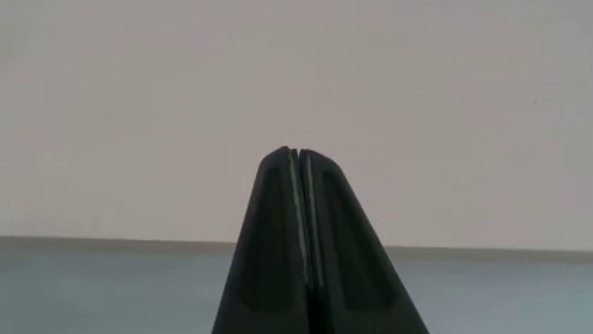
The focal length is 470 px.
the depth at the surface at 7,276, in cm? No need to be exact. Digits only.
38
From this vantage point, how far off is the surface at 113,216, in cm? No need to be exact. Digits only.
32
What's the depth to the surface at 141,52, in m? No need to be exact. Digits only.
0.42
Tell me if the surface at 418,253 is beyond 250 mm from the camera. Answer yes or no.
Yes.
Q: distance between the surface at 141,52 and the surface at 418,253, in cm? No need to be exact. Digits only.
29
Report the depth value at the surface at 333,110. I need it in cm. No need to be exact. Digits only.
38
